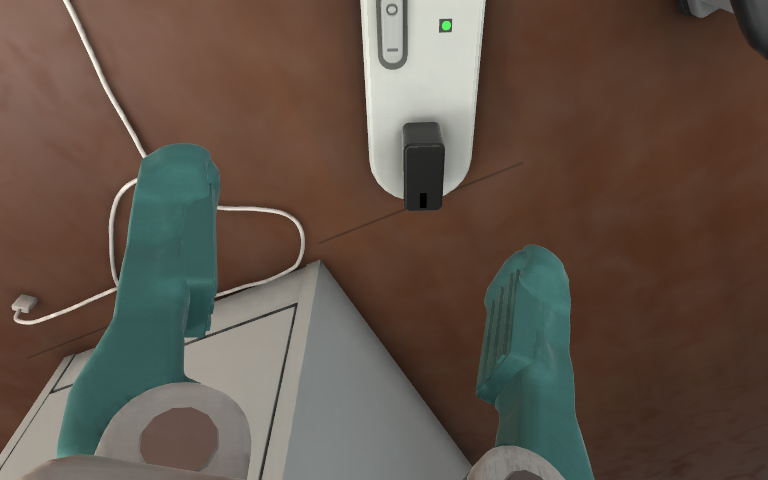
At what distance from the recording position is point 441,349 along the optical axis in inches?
20.58

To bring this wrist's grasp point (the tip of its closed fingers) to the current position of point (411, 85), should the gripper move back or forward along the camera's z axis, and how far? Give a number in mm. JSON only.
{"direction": "forward", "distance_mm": 194}

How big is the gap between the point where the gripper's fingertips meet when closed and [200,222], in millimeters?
43

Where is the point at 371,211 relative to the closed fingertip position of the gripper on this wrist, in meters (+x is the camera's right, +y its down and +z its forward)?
(-0.006, -0.022, 0.289)

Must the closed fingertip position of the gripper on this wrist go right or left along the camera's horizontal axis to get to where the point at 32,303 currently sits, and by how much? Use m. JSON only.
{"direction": "left", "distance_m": 0.343}

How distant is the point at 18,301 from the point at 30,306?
1.2cm

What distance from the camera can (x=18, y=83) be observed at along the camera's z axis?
345mm

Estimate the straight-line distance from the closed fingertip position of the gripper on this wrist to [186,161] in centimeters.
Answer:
4.6

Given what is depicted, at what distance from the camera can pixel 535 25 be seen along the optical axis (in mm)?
319

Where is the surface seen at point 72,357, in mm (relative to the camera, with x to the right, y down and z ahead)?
(-344, 130, 526)

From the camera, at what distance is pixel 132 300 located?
7.5cm

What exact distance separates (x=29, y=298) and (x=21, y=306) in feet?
0.04

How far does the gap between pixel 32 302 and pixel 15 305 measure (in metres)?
0.01

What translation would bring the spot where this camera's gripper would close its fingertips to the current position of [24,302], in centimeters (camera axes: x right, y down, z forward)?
(-34.9, 6.4, 34.5)

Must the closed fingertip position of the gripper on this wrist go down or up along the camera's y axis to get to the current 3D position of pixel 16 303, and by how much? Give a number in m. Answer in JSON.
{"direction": "down", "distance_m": 0.064}

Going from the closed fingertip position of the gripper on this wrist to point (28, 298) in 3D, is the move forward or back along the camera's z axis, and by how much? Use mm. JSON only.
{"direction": "forward", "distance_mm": 350}

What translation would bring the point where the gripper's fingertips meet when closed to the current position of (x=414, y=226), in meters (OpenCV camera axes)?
(0.032, -0.010, 0.298)

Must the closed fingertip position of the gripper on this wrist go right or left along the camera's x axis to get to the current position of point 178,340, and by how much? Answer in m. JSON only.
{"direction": "left", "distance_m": 0.027}

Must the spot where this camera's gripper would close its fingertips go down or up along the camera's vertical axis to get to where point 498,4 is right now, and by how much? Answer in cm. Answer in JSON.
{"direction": "up", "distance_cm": 15.2}

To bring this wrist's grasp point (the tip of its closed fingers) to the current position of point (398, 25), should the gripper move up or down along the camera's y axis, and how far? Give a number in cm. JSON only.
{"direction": "up", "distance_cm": 12.8}
